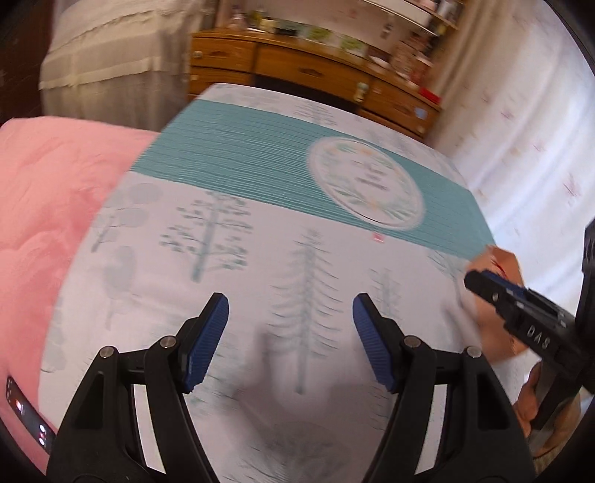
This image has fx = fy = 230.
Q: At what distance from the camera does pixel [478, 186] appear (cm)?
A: 53.3 cm
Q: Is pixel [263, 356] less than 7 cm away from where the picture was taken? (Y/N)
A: N
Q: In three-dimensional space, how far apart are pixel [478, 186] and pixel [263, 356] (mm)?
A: 762 mm
